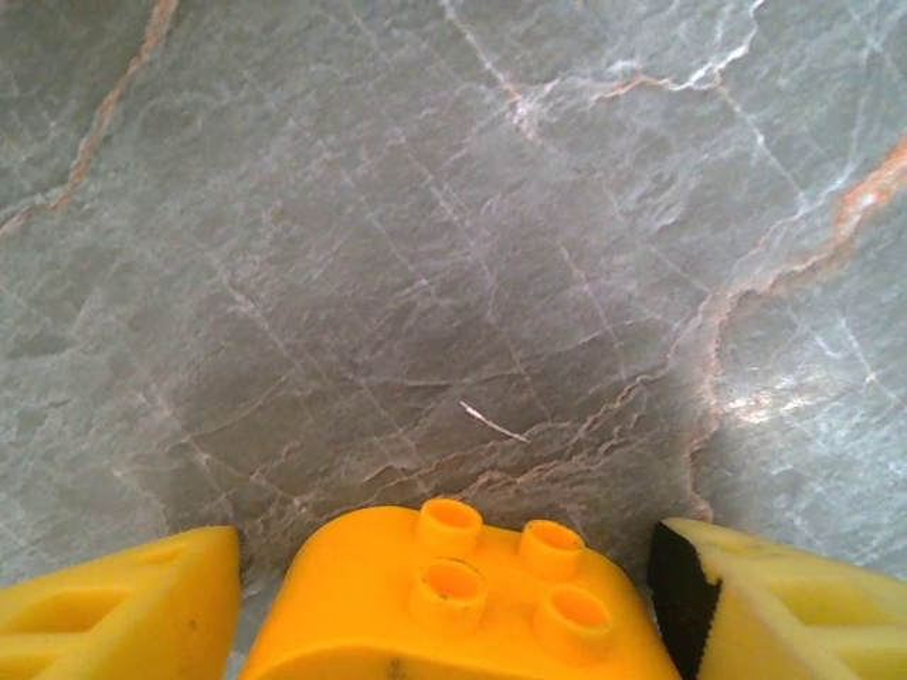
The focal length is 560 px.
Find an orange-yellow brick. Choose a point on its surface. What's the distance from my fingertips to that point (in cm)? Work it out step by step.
Where the fingertips would meet: pixel (453, 547), depth ≈ 9.4 cm
Orange-yellow brick: pixel (398, 594), depth ≈ 7.0 cm
Forward = object depth − fingertip depth = 7.0 − 9.4 = -2.4 cm
Right of the fingertips ≈ -0.7 cm
Down from the fingertips ≈ -0.3 cm
Straight-line distance = √(forward² + right² + down²) = √((-2.4)² + (-0.7)² + (-0.3)²) = 2.5 cm
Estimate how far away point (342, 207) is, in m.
0.082
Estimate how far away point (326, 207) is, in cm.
8.2
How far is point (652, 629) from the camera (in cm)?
8.0
